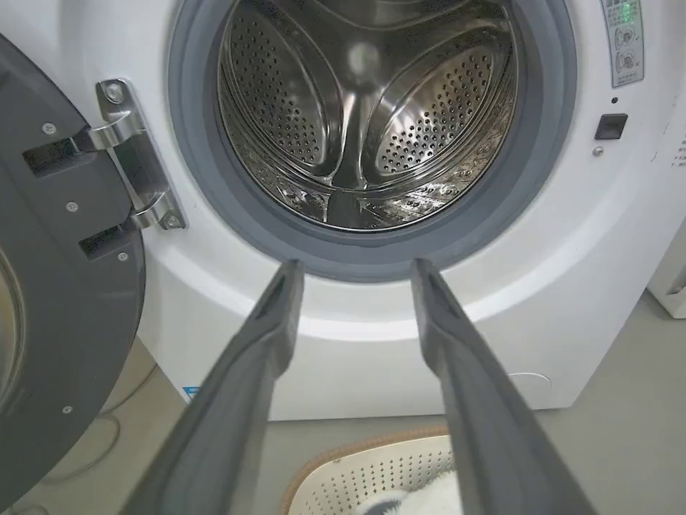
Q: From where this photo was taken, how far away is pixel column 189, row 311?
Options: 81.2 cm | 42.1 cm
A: 42.1 cm
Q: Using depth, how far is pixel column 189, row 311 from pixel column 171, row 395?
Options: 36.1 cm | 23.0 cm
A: 36.1 cm
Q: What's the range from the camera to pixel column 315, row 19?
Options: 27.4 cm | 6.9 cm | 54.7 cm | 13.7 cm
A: 54.7 cm
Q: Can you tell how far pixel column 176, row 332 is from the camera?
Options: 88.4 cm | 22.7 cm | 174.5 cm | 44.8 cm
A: 44.8 cm
